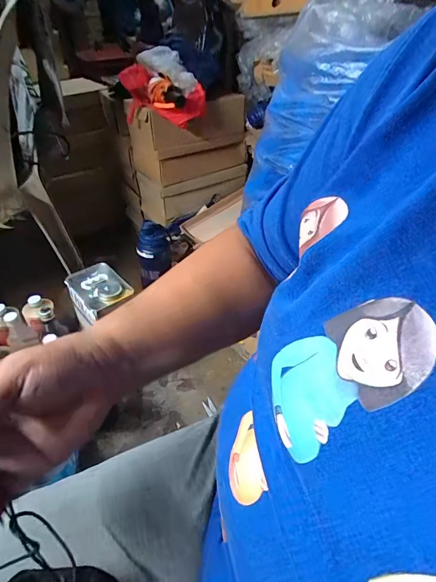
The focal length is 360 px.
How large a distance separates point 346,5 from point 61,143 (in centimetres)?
73.4

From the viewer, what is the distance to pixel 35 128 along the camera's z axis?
855mm

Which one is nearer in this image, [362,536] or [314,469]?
[362,536]

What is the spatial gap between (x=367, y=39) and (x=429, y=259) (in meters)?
0.64

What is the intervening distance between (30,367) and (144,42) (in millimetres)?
2365

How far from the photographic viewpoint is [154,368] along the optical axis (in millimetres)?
289

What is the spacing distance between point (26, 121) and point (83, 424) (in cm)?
81.3

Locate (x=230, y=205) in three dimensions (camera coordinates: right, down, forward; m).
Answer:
(0.043, -0.282, 1.183)

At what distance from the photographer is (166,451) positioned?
1.122 ft

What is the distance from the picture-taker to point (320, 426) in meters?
0.16

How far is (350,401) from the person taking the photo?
0.15m

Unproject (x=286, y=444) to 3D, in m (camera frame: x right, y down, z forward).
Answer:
(0.033, 0.074, 0.175)

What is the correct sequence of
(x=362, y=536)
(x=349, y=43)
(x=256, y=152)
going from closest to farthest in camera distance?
(x=362, y=536)
(x=349, y=43)
(x=256, y=152)

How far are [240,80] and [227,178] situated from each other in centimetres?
29.1

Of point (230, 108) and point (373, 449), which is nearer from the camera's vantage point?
point (373, 449)

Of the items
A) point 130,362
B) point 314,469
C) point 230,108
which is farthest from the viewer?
point 230,108

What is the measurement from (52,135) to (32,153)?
0.279 feet

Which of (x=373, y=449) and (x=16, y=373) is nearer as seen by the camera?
(x=373, y=449)

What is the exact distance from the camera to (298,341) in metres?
0.18

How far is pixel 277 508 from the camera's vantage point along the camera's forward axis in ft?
0.59

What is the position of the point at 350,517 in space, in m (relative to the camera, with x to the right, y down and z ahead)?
(0.053, 0.090, 0.143)

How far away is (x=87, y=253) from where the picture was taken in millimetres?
1201

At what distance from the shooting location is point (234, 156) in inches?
45.27
